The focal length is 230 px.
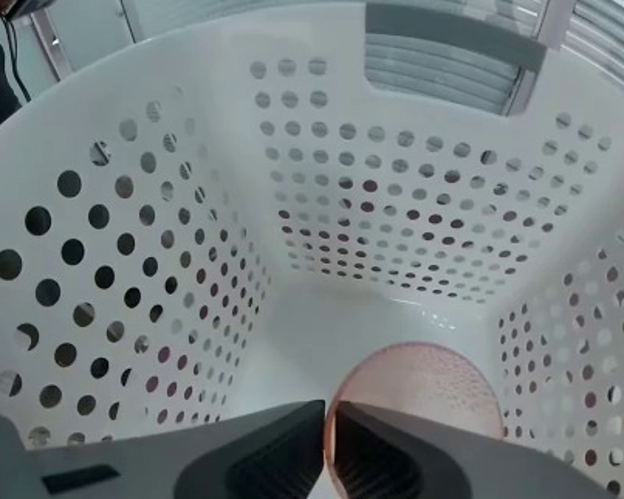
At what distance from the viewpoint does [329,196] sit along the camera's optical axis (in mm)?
162

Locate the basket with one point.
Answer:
[123,273]

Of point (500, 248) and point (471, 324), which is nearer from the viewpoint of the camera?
point (500, 248)

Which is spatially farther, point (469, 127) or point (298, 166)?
point (298, 166)

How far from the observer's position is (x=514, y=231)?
5.07 inches

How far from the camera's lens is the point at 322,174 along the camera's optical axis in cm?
15.0

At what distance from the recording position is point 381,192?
0.15 m

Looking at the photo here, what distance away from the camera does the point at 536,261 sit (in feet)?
0.44

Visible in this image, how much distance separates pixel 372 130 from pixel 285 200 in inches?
3.12

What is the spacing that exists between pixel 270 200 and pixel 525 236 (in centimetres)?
18.8

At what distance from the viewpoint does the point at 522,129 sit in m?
0.09

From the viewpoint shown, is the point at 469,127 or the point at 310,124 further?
the point at 310,124

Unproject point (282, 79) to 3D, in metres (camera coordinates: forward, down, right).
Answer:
(0.112, -0.088, -0.016)

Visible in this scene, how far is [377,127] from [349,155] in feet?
0.07

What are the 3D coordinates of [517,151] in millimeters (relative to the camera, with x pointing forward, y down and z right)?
(96, -58, 106)

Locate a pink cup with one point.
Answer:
(423,385)

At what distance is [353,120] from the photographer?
4.69 inches

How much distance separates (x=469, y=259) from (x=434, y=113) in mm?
114

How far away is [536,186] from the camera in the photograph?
0.10 metres
